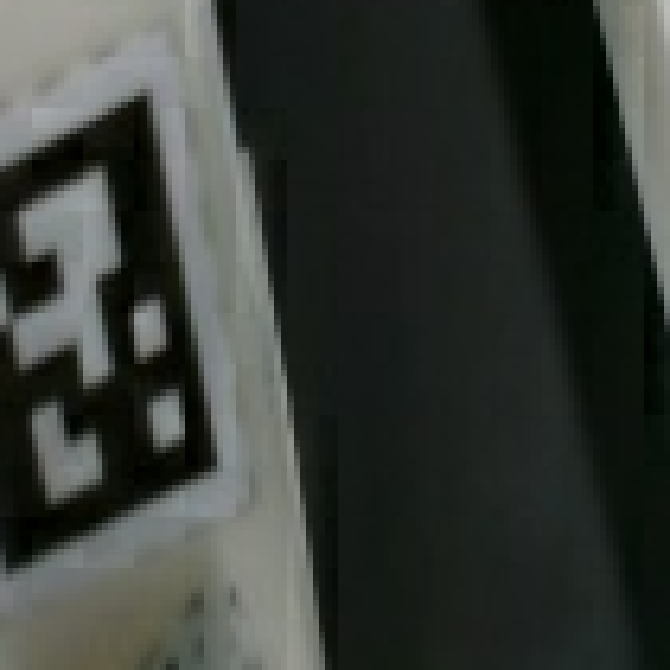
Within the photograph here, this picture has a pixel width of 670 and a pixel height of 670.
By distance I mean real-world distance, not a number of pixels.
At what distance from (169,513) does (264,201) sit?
10.0cm

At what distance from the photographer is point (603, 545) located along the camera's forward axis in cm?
20.7

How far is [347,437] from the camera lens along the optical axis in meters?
0.196

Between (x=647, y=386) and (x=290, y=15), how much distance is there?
81 millimetres

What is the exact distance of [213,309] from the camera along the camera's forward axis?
3.39 inches

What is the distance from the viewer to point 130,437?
0.087 m

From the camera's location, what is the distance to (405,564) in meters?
0.202

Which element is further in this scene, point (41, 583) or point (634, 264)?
point (634, 264)

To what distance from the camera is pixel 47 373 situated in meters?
0.085

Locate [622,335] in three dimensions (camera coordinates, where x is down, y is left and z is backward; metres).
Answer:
(0.000, -0.055, -0.200)

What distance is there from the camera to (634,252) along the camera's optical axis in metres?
0.198

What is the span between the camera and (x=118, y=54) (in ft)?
0.267

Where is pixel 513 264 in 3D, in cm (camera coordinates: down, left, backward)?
(-0.8, -3.4, -19.5)

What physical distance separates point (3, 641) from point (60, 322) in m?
0.018

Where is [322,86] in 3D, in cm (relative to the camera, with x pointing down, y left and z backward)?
(-2.6, 0.2, -18.4)

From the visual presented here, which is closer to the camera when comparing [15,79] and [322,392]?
[15,79]

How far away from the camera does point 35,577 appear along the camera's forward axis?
8.8cm

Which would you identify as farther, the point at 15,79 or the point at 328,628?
the point at 328,628

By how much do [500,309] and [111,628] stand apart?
119mm

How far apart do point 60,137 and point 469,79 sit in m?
0.117
